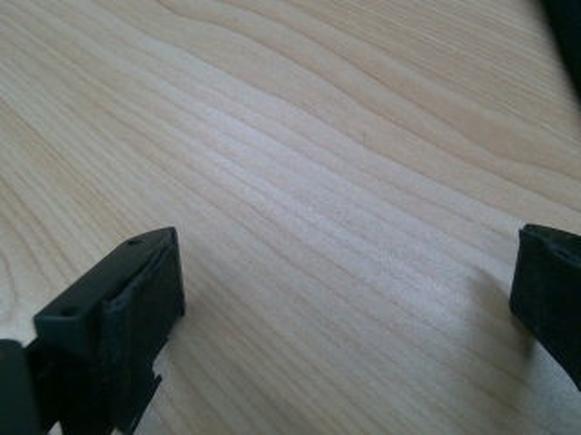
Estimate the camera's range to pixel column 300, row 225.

About 110 millimetres.

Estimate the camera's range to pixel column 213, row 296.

About 102 millimetres.

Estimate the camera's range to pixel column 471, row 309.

About 97 millimetres.

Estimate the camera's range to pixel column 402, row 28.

About 150 millimetres.

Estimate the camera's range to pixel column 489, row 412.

About 85 millimetres.

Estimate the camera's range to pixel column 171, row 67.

About 144 millimetres.

